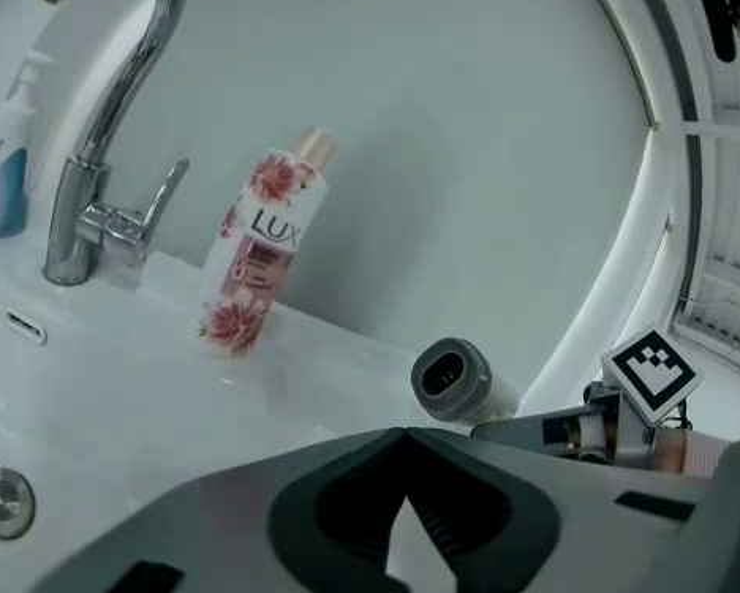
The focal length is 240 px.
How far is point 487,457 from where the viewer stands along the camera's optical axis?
66 mm

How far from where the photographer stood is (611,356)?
12.8 centimetres

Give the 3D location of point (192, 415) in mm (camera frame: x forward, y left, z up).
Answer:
(150, 138, -86)

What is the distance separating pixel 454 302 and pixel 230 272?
469 mm

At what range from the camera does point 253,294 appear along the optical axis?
0.195m

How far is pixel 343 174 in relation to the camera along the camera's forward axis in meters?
0.374

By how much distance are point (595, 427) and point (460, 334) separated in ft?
1.510

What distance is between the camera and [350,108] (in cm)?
34.1

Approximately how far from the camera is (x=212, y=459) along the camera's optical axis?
0.131m

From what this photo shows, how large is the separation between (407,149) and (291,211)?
311 mm

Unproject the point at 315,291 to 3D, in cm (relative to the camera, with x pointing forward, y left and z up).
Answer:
(42.0, 9.6, 0.9)

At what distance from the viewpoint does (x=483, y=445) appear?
77 mm

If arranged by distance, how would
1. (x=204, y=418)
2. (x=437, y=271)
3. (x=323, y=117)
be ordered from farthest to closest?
(x=437, y=271) > (x=323, y=117) > (x=204, y=418)

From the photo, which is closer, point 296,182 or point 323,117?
point 296,182

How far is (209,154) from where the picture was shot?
0.987 ft

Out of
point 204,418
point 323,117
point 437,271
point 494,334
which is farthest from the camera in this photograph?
point 494,334

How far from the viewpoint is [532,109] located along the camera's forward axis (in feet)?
1.416

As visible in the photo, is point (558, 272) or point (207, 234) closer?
point (207, 234)

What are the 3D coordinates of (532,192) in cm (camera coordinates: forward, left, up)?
(50.6, -40.5, 27.8)

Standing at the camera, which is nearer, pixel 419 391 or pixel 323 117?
pixel 419 391

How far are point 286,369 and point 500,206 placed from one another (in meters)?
0.541

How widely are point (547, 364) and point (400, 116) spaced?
103.7cm

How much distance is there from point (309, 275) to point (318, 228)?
0.081 m
